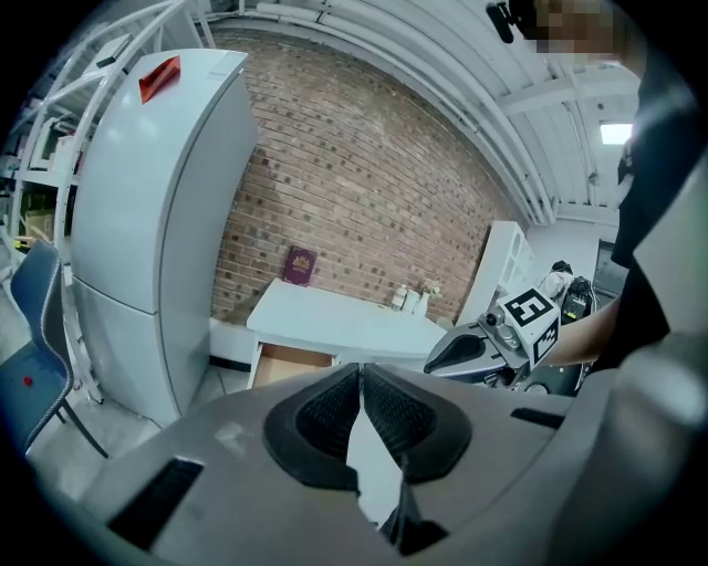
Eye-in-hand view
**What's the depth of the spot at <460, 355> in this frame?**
Close to 22 cm.

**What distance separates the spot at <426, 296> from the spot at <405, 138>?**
About 123 cm, straight-line.

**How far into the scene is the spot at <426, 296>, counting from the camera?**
It's roughly 127 cm from the lens.

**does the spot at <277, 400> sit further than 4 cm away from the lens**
Yes.

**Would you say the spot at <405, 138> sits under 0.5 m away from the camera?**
No.

